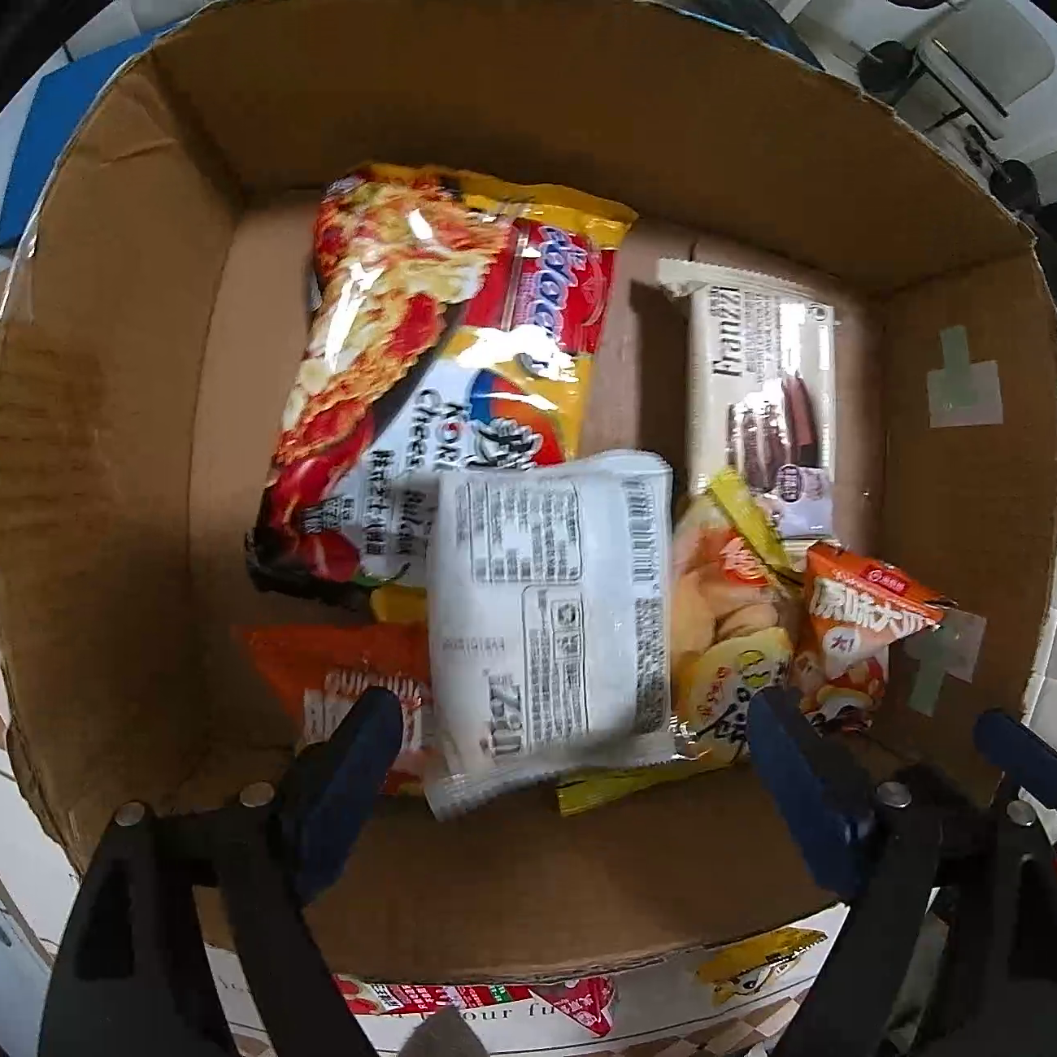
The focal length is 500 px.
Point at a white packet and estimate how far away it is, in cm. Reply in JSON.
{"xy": [548, 567], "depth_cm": 11.8}
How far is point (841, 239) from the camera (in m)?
0.162
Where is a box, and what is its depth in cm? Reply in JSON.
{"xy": [787, 163], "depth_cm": 12.2}
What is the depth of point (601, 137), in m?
0.123
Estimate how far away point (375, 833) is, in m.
0.136
